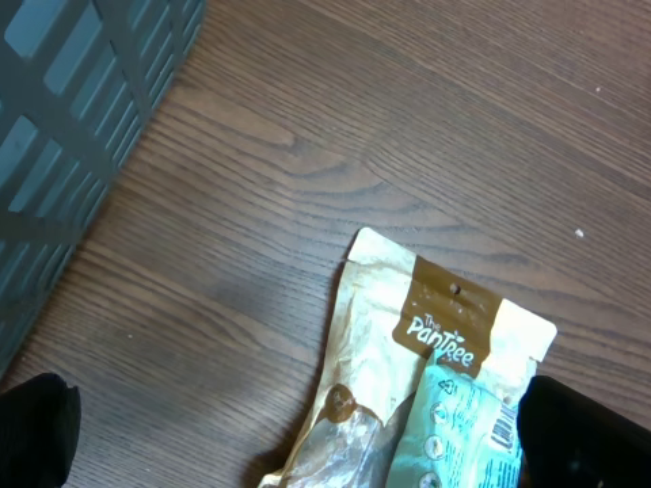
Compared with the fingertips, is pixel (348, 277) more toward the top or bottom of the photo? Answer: top
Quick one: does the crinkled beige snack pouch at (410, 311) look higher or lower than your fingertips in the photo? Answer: higher
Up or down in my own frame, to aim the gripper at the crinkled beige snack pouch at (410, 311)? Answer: down
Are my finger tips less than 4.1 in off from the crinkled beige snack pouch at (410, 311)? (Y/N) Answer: N
